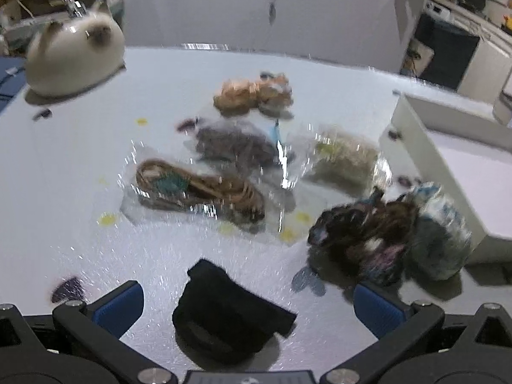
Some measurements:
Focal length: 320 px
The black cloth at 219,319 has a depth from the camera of 19.2 cm.
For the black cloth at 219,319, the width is 6.4 cm.
